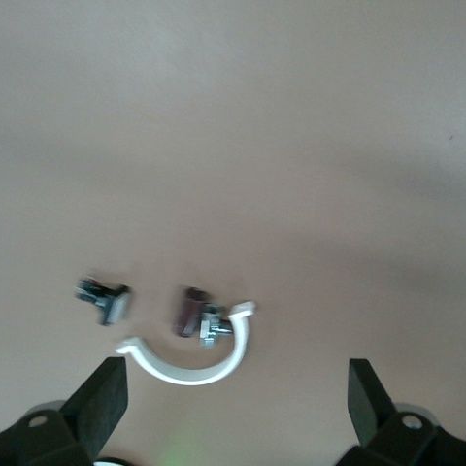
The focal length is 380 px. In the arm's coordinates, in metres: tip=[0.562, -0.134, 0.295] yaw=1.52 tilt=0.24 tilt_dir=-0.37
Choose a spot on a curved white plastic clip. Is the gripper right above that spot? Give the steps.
Curved white plastic clip: at (179, 376)
Where the gripper would land: (271, 211)
Gap right in the image ~ -0.131 m
Gap up in the image ~ -0.237 m
Image right, in the arm's axes = (cos(yaw), sin(yaw)) = (cos(1.52), sin(1.52)) = (0.051, 0.999)
Image up, in the arm's axes = (-sin(yaw), cos(yaw)) = (-0.999, 0.051)
Move = gap right * image right + gap up * image up = -0.131 * (0.051, 0.999) + (-0.237) * (-0.999, 0.051) = (0.230, -0.143) m
New position = tip + move = (0.562, -0.134) + (0.230, -0.143) = (0.792, -0.277) m
Length of the move = sqrt(0.230**2 + (-0.143)**2) = 0.271 m
Lined up (within 0.02 m)? 0.271 >= 0.02, so no
